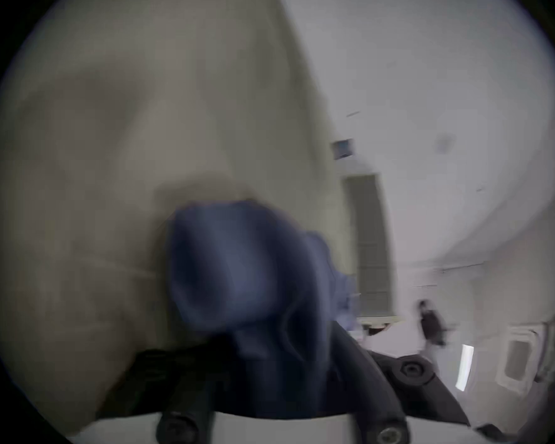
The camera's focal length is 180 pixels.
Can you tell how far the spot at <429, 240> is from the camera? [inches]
96.9 in

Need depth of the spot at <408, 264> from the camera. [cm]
345.8 cm

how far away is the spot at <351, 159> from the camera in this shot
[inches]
52.8 in

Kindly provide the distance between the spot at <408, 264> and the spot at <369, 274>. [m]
3.588 m

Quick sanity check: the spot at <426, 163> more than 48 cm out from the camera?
yep

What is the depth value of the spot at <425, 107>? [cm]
74.7 cm

